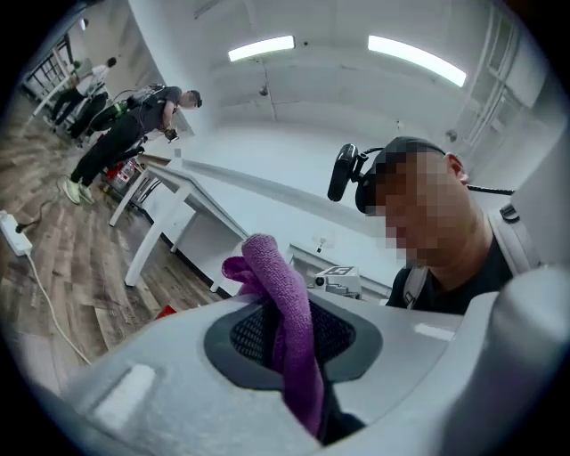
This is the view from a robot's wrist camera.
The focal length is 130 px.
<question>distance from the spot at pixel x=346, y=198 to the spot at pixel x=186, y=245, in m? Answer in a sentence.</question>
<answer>They're about 2.10 metres apart.</answer>
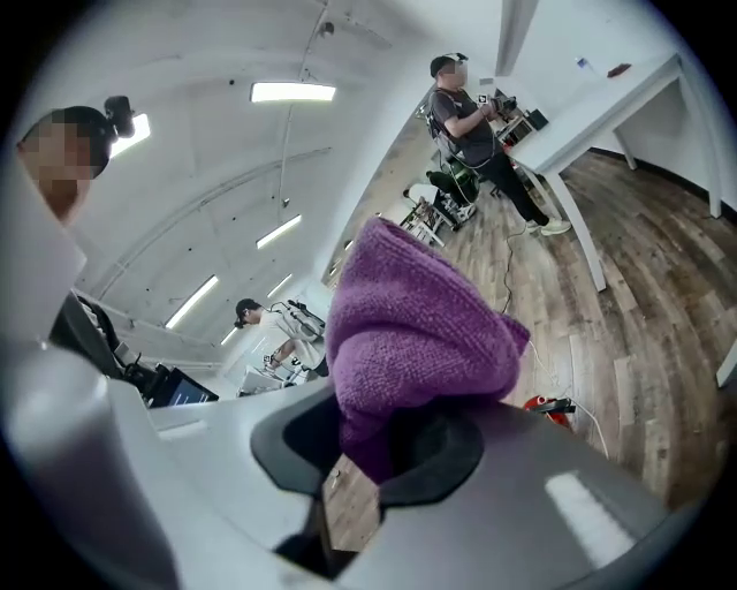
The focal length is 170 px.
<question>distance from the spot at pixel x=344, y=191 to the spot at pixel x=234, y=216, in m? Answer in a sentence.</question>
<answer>They're about 2.54 metres apart.</answer>
